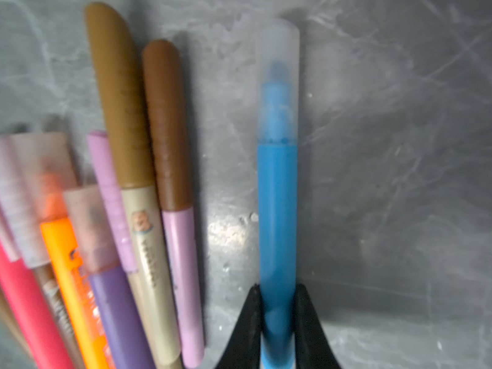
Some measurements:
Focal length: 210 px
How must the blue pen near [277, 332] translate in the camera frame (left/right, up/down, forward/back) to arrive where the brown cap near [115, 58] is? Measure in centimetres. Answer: 5.5 centimetres left, then 9.7 centimetres up, then 1.3 centimetres back
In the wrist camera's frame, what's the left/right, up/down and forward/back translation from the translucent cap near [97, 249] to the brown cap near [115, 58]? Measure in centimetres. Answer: 2.5 centimetres right, then 6.8 centimetres up, then 2.2 centimetres back
